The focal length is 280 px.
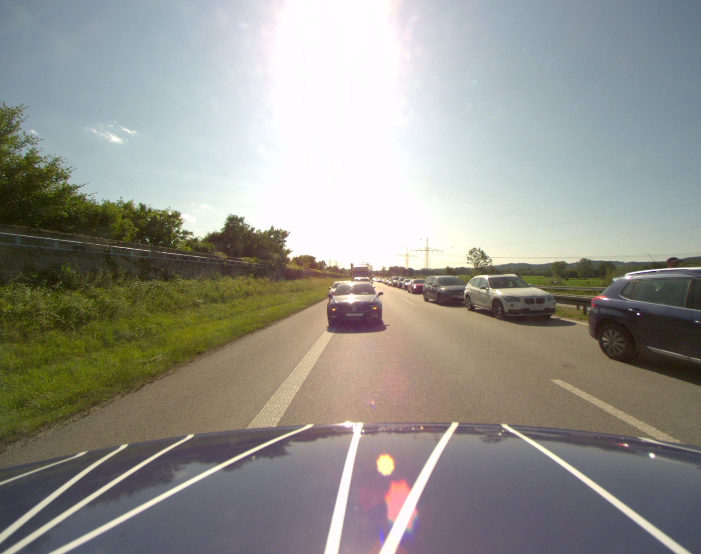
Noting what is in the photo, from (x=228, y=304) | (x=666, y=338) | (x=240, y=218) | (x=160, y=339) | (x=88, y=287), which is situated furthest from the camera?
(x=240, y=218)

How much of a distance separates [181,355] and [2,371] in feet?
8.95

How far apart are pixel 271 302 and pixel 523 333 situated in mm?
14652

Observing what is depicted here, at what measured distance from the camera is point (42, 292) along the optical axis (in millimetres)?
7586

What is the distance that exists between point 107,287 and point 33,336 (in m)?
3.26

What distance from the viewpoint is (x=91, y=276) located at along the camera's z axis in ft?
30.5

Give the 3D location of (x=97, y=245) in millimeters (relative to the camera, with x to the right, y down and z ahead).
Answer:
(-8209, -1009, 9511)

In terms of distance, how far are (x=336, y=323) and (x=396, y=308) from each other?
6896 millimetres

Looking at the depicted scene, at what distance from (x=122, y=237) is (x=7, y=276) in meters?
4.85

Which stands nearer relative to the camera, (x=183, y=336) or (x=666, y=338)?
(x=666, y=338)

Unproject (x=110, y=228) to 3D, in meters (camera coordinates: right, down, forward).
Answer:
(-8.77, -1.76, 10.69)

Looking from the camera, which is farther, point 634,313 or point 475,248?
point 475,248

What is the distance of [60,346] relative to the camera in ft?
20.9

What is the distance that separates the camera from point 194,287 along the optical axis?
13.2 metres

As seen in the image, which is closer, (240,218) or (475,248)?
(240,218)

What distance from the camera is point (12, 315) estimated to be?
623cm

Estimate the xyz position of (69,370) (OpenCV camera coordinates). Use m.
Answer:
(-5.52, 1.84, 5.72)

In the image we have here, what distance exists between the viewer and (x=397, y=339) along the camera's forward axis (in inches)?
294

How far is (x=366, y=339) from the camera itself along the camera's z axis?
25.1 ft

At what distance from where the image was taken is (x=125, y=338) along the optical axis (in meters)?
7.59

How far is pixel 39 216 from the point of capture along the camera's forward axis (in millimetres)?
8321

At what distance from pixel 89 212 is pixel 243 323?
6.54 m

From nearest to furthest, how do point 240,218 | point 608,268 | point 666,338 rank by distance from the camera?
1. point 666,338
2. point 240,218
3. point 608,268
